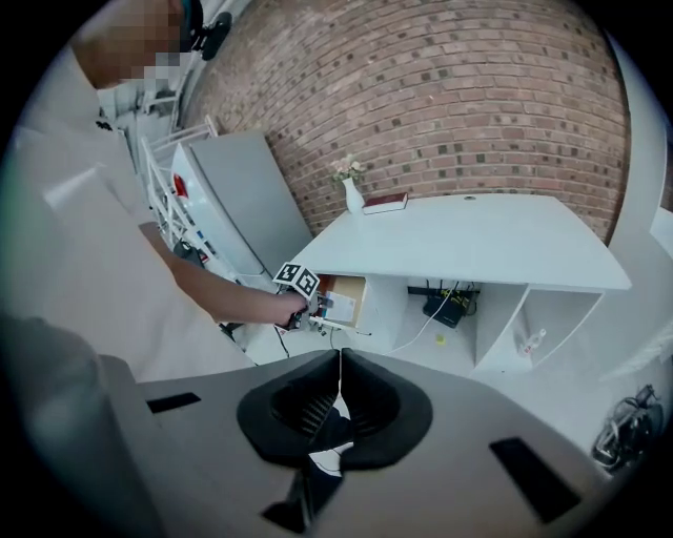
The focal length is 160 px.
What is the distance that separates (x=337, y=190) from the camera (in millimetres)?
1078

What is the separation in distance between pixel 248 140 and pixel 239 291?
1164mm

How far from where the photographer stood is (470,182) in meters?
0.640

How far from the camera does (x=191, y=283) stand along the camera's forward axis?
9.58 inches

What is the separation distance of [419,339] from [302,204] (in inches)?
55.88

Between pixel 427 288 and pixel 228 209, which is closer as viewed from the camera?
pixel 228 209

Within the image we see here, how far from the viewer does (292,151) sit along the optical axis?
101.0 centimetres

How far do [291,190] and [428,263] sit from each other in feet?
4.033

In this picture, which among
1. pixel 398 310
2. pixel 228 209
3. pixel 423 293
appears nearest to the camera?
pixel 228 209

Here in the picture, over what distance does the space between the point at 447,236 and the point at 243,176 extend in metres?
1.179

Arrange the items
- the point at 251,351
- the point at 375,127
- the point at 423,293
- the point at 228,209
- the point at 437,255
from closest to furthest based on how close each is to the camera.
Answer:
the point at 437,255, the point at 375,127, the point at 228,209, the point at 423,293, the point at 251,351

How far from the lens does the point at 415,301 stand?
1240mm

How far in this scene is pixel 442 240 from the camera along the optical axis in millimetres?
489

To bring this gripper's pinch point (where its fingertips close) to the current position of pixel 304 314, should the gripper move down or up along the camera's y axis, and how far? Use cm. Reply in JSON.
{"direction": "down", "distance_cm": 6.9}

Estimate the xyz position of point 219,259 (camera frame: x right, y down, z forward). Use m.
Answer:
(-1.041, -0.076, 1.257)

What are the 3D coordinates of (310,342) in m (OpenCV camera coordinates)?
(-0.203, 0.681, 1.343)

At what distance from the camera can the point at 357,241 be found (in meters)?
0.700

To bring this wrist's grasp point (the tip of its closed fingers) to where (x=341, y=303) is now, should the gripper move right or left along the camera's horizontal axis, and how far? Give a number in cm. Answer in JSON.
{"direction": "right", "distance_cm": 3.6}

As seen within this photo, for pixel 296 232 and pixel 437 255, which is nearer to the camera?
pixel 437 255

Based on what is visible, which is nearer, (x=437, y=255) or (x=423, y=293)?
(x=437, y=255)

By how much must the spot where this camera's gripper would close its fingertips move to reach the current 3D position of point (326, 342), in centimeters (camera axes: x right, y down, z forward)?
(-5.0, 59.8, 118.3)

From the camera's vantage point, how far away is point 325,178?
105.1 cm

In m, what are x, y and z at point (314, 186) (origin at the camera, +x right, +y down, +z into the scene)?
(-0.141, -0.627, 1.135)

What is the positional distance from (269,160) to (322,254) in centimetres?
91.6

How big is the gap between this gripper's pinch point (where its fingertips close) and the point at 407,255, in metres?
0.478

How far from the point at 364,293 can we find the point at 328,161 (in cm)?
91.0

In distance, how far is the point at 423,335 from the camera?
38.96 inches
